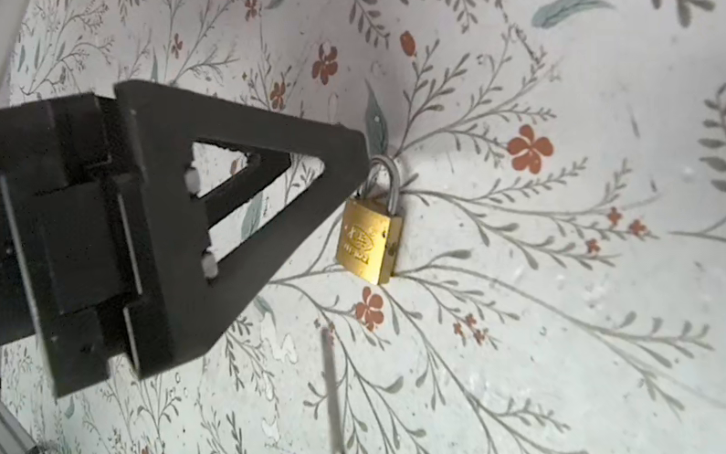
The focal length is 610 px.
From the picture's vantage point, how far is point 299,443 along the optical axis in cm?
27.4

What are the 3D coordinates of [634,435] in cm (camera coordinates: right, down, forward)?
(7.0, 4.9, 16.5)

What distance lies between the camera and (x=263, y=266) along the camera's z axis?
0.173m

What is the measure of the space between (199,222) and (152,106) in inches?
1.16

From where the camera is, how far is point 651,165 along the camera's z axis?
15.8 cm

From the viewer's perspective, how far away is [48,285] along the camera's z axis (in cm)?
14.0

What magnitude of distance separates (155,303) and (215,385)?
0.624 ft

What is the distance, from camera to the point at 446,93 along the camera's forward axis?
0.674 ft

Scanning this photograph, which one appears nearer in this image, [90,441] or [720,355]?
[720,355]

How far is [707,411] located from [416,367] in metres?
0.094

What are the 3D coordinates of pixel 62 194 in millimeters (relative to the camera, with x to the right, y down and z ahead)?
(-70, -8, 141)

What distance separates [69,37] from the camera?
50.8 centimetres

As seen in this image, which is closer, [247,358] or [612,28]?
[612,28]

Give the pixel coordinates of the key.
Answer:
[331, 395]

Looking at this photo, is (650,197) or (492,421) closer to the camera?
(650,197)

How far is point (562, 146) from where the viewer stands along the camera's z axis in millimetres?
175

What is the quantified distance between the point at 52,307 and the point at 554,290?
0.132 m

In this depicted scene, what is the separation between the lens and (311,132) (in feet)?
0.597
